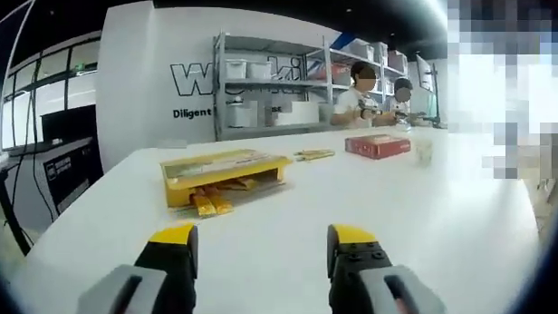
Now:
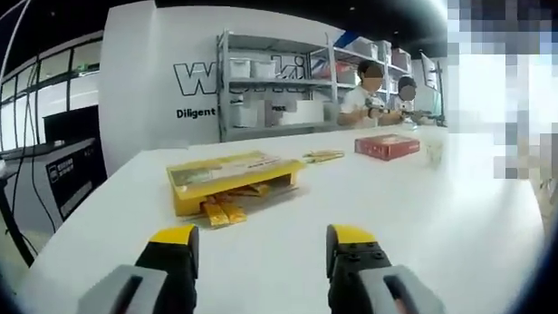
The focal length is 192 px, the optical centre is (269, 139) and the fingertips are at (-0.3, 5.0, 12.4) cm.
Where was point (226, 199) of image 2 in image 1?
[215, 192]
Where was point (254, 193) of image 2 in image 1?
[242, 187]
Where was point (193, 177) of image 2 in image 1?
[185, 171]
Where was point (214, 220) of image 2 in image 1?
[201, 210]
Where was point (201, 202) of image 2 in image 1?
[191, 194]
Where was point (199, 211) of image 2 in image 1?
[189, 203]
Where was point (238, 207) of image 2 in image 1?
[226, 200]
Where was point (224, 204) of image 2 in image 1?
[213, 197]
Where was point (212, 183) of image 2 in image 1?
[201, 176]
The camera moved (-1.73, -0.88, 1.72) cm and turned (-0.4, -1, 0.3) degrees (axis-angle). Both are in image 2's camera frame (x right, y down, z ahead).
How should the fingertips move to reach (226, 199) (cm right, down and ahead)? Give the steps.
Match in image 1: (215, 192)
Lens distortion: small
Without the rotation = (215, 192) rotated by (0.4, 1, -0.3) degrees = (219, 191)
Disparity in y = 191 - 199 = -8 px, too small to triangulate
Estimated depth ≈ 30.9 cm
Right of the camera ≈ -7.2 cm
Down from the camera ≈ 10.0 cm
From the fingertips = (right, down, depth) - fingertips = (-7.2, 10.0, 30.9) - (-0.3, 5.0, 12.4) = (-6.9, 5.0, 18.5) cm
Between the fingers? no
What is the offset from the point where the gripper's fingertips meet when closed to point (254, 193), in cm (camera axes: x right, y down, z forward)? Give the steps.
Match in image 1: (242, 187)
Lens distortion: small
Without the rotation = (242, 187) rotated by (0.4, 1, -0.3) degrees = (246, 186)
Disparity in x = 246 - 254 = -8 px, too small to triangulate
Estimated depth ≈ 34.1 cm
Right of the camera ≈ -2.8 cm
Down from the camera ≈ 9.9 cm
From the fingertips = (right, down, depth) - fingertips = (-2.8, 9.9, 34.1) - (-0.3, 5.0, 12.4) = (-2.5, 4.9, 21.7) cm
Between the fingers? no
